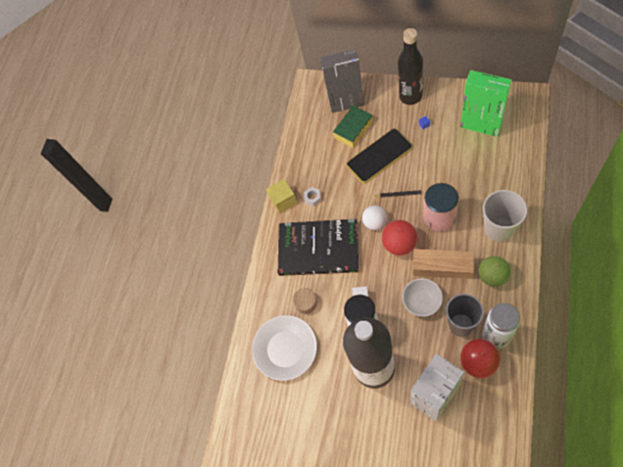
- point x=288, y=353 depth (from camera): 1.38 m
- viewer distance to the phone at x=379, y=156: 1.55 m
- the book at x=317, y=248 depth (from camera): 1.46 m
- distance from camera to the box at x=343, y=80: 1.52 m
